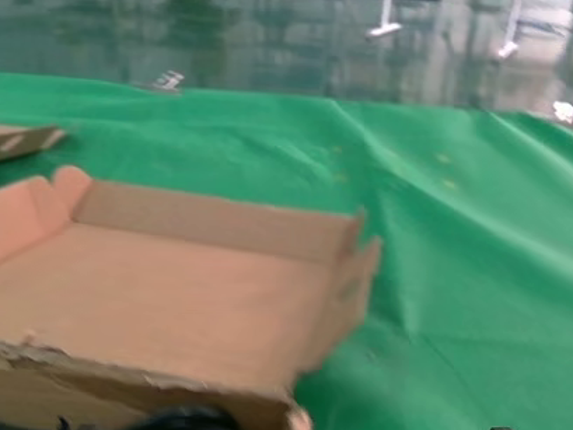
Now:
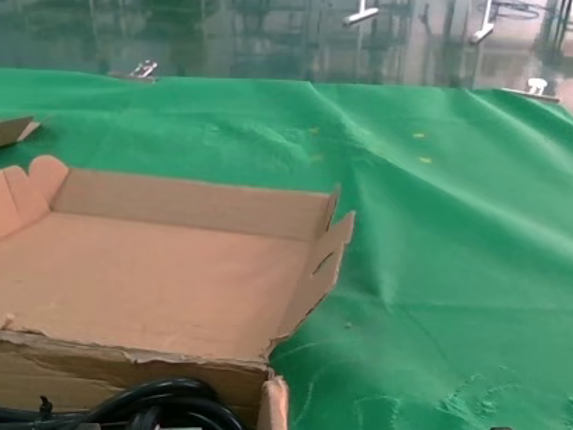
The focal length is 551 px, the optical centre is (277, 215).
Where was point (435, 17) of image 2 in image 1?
[457, 34]
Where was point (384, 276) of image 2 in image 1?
[407, 304]
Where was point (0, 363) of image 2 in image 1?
[21, 380]
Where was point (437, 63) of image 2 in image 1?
[458, 81]
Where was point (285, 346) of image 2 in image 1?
[308, 377]
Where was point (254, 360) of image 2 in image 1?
[277, 391]
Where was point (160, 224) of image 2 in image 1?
[181, 241]
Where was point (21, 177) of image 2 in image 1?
[45, 187]
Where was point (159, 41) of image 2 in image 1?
[180, 49]
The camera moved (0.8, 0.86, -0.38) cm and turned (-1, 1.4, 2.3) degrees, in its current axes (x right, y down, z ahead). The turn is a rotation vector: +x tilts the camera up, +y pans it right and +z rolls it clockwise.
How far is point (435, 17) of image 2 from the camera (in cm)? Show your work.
In image 1: (457, 34)
Lens distortion: small
With the camera's turn undone = (457, 34) rotated by (1, -1.4, -2.3) degrees = (436, 18)
Parallax in x = 436 - 435 = 1 px, too small to triangulate
Depth ≈ 369.1 cm
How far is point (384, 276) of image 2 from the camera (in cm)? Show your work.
In image 1: (407, 304)
Lens distortion: small
With the camera's turn undone = (407, 304) rotated by (1, -1.4, -2.3) degrees = (396, 289)
Parallax in y = 289 - 276 = 13 px
Pixels from centre = 289 - 215 = 74 px
Depth = (focal length · move down - pixels from centre · move ahead) / parallax = (551 · 0.86 - 74 · (-0.38)) / 13 = (473.86 - (-28.12)) / 13 = 501.98 / 13 = 38.6 cm
